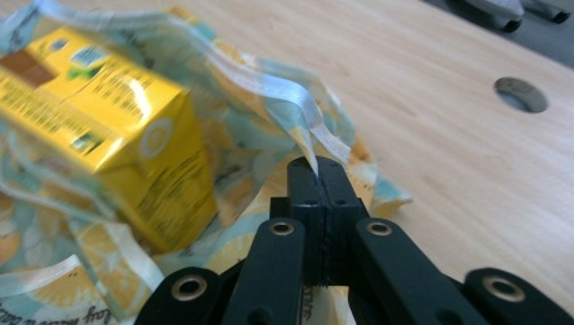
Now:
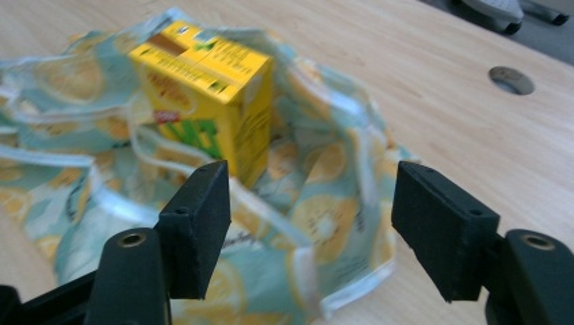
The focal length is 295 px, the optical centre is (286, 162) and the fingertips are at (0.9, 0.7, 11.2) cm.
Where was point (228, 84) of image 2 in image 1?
[105, 138]
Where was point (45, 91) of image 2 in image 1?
out of view
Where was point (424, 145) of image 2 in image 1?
[417, 179]
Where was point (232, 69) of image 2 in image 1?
[118, 111]
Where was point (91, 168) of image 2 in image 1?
out of view
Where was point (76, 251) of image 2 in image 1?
out of view
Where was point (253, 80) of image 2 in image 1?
[152, 127]
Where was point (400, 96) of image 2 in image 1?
[389, 115]
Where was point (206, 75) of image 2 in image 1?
[74, 121]
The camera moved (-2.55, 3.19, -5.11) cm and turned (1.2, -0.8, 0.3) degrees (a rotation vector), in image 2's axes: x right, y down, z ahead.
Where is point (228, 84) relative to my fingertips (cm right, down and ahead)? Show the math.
Same point in image 1: (105, 138)
Lens distortion: small
With the camera's turn undone = (105, 138) rotated by (-1.2, 0.8, -0.3) degrees = (111, 145)
Parallax in x = 111 − 228 = -117 px
Pixels from centre = 111 − 286 = -175 px
Depth = (focal length × move right − pixels from centre × move ahead) / parallax = (295 × (-2.55) − (-175) × (-5.11)) / (-117) = (-752.25 − 894.25) / (-117) = -1646.5 / (-117) = 14.1 cm
Right of the camera = (x − centre x) × depth / focal length = (228 − 286) × 14.1 / 295 = -2.8 cm
Down from the camera = (y − centre y) × depth / focal length = (84 − 162) × 14.1 / 295 = -3.7 cm
Offset = (right, down, depth) − fingertips = (-2.8, -3.7, 14.1) − (0.9, 0.7, 11.2) = (-3.7, -4.4, 2.9) cm
Would closing now pinch that exact spot? no
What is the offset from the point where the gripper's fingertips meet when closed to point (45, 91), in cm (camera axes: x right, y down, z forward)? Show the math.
Same point in image 1: out of view, so can't triangulate
Depth by eye ≈ 21.2 cm
Right of the camera ≈ -17.5 cm
Down from the camera ≈ -5.1 cm
Offset = (right, down, depth) − fingertips = (-17.5, -5.1, 21.2) − (0.9, 0.7, 11.2) = (-18.4, -5.8, 10.0) cm
Would closing now pinch that exact spot? no
